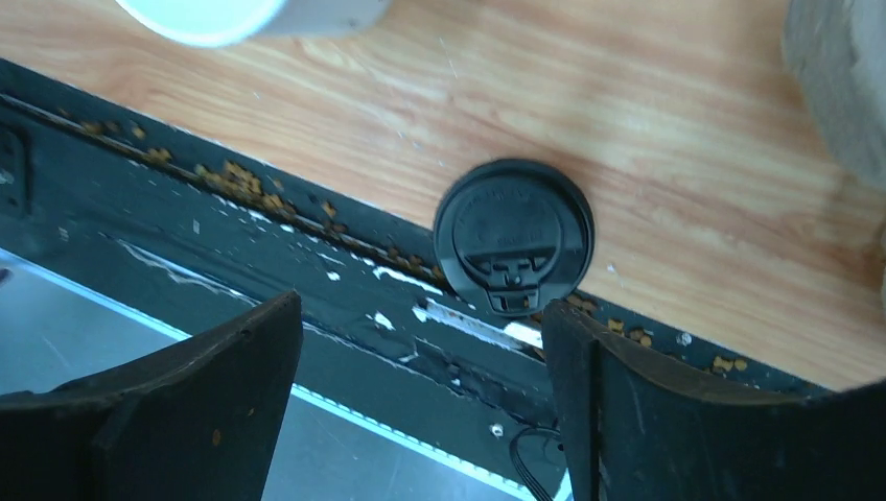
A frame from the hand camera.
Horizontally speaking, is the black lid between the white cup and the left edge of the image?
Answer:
no
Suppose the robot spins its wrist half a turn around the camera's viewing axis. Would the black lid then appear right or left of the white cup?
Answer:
left
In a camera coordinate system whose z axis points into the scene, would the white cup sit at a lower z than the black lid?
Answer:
yes
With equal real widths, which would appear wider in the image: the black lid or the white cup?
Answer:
the white cup
